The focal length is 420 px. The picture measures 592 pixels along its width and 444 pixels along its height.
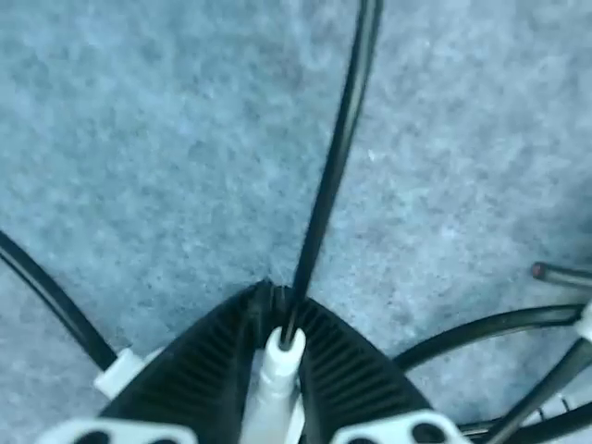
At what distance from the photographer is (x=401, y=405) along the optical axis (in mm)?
85

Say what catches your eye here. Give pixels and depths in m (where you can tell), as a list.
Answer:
- white plug (276,370): 0.107 m
- grey desk (139,139)

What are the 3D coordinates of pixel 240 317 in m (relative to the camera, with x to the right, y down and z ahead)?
(-0.018, 0.025, 0.111)

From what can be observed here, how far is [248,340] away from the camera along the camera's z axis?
11.0 cm

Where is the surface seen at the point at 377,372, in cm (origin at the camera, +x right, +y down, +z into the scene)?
(1.6, 3.4, 9.3)

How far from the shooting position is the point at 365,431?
75mm

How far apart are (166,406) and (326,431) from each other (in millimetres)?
32

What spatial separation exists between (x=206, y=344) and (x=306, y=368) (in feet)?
0.081

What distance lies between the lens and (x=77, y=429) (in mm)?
71

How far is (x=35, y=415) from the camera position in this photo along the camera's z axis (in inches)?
6.33

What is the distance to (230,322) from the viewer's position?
4.29 inches

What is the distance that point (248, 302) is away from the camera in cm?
11.7

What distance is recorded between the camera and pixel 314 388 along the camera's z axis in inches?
3.58
